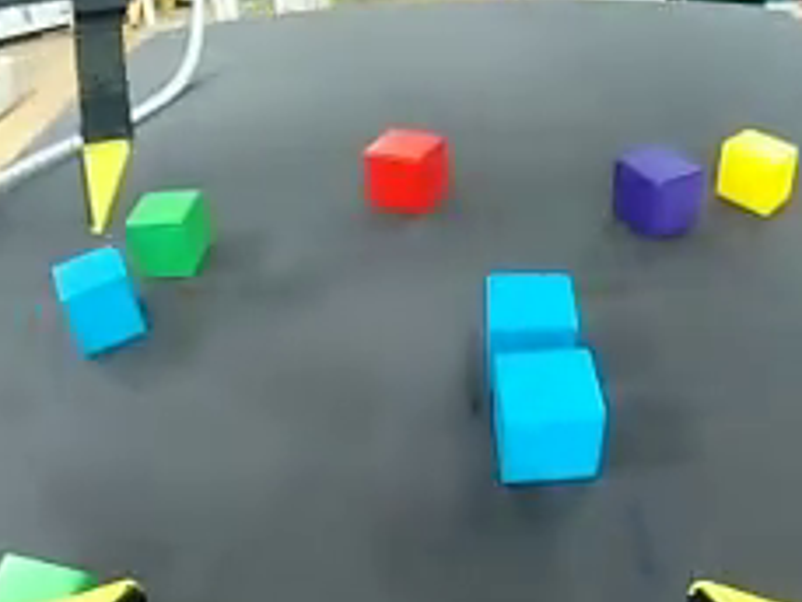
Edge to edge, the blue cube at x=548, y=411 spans 31 millimetres.
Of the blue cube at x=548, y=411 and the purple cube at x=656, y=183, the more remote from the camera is the purple cube.
